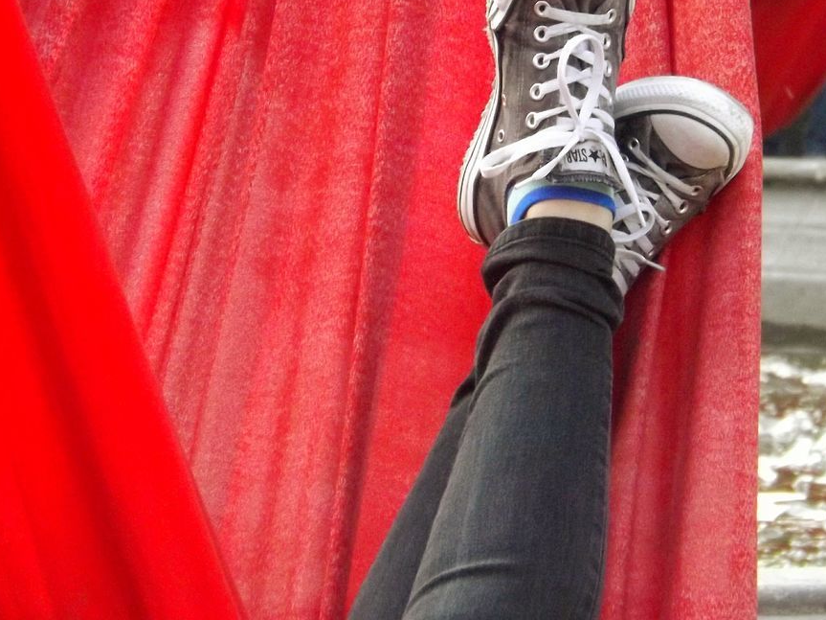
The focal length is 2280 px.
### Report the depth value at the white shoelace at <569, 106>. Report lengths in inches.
58.0 inches.

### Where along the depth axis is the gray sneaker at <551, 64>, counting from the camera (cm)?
148.4 centimetres.

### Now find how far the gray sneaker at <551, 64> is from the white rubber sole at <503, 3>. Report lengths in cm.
5.7 centimetres.

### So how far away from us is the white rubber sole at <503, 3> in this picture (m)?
1.508 metres.

